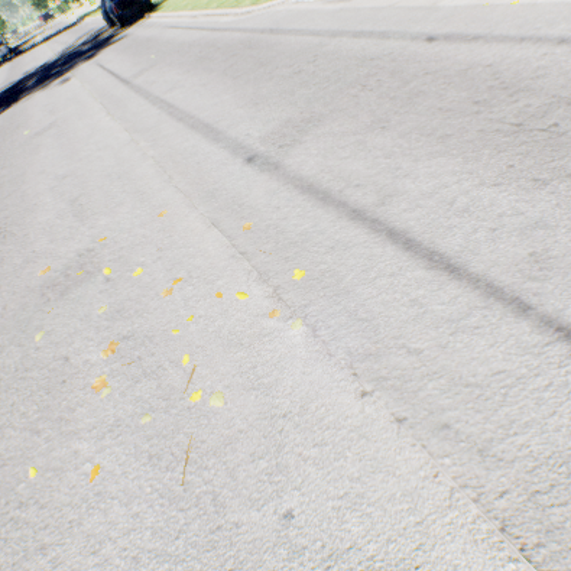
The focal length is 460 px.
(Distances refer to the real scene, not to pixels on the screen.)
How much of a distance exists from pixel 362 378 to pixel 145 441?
1.36 metres

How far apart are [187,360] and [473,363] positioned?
1.80 meters

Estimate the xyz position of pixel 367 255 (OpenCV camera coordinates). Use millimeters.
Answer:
(564, -228, 3221)

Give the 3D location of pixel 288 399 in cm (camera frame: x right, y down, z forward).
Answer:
(1, 62, 267)

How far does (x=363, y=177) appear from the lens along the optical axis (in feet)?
12.8

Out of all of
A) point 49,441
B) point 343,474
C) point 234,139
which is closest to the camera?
point 343,474

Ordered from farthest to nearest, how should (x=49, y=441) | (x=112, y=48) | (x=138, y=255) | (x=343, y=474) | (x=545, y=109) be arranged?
(x=112, y=48) → (x=138, y=255) → (x=545, y=109) → (x=49, y=441) → (x=343, y=474)

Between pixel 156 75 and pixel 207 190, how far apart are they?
22.2 feet

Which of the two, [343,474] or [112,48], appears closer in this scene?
[343,474]

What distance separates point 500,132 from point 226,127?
3.61 m

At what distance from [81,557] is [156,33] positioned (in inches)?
652

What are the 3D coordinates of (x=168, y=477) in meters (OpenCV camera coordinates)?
(-0.64, 1.03, 2.63)

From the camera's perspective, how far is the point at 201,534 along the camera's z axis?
234cm

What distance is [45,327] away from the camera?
425cm

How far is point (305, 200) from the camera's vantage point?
4015 mm

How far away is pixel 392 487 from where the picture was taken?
215cm

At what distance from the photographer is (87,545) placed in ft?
8.32

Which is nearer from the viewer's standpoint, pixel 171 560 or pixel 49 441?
pixel 171 560

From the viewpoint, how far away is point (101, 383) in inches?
133

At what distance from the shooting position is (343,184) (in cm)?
395

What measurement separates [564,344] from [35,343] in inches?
158

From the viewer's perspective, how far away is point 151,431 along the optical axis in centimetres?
290
